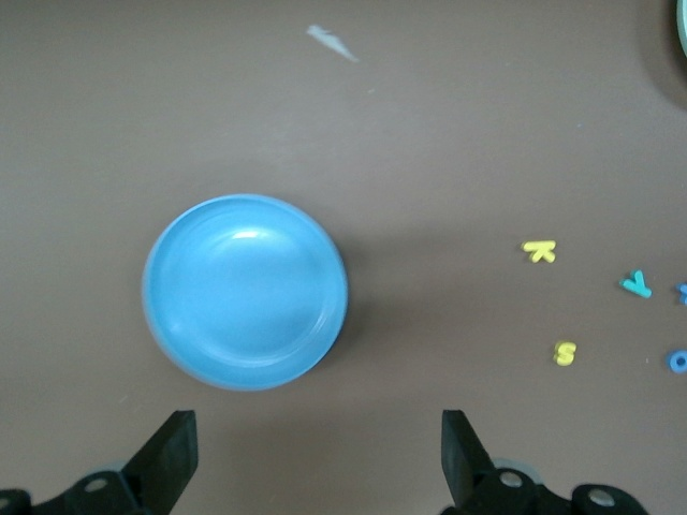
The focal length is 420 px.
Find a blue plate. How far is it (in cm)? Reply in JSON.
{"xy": [247, 290], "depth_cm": 42.6}
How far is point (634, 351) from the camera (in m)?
0.466
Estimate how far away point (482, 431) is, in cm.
47.3
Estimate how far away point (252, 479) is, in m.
0.470
